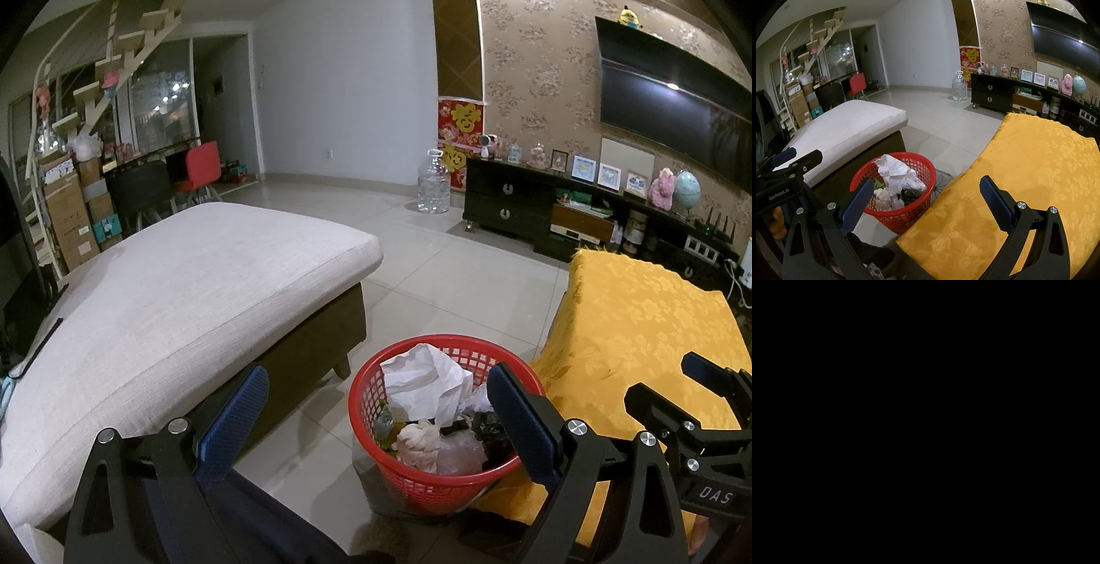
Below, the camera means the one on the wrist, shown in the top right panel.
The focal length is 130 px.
Judging from the image, how far is the point at column 967, row 209 from the red basket at column 921, row 207 (mm)?
89 millimeters.

How far is the yellow cloth table at column 1024, row 172 from where the picture was taken (mm)?
254 millimeters.

Is the point at column 893, row 105 nearer the camera than the point at column 967, row 209, or is it the reverse?
The point at column 967, row 209.

Does the red basket at column 921, row 207 fall at a range of less than 100 millimeters from the camera? Answer yes or no.
No.

Could you estimate how far the point at column 850, row 48 is from the camera (mm)?
2380 millimeters.

What's the range from the camera to the point at column 851, row 77 (mm)?
1817 millimeters.

